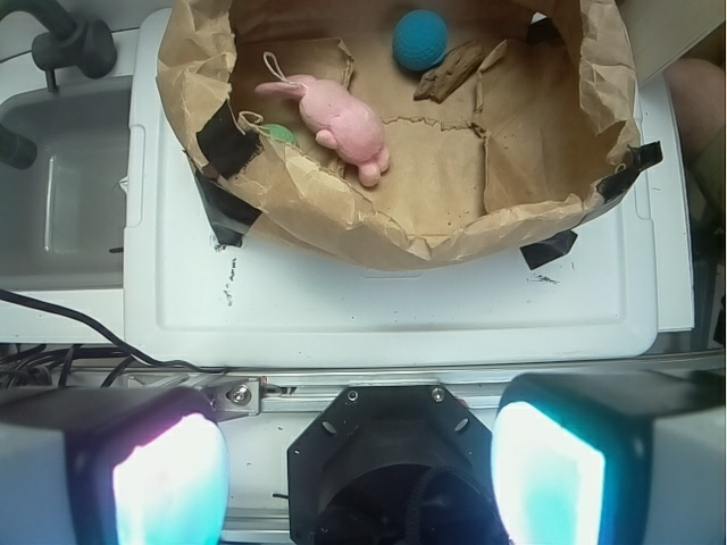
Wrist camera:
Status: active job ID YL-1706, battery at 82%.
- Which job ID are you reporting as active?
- YL-1706
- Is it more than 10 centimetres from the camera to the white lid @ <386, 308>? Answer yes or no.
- yes
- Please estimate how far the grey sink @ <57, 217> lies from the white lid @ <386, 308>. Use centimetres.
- ~28.8 centimetres
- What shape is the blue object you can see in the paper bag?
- It is round, like a ball.
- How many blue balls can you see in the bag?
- There is one blue ball.
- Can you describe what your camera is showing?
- An open brown paper bag holding a few small items, including a pink toy, sits on a white plastic surface next to a grey sink, with gripper parts along the bottom edge.
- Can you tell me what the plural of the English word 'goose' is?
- The plural of 'goose' is 'geese'.
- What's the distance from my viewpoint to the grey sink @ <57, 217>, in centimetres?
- ~30.4 centimetres
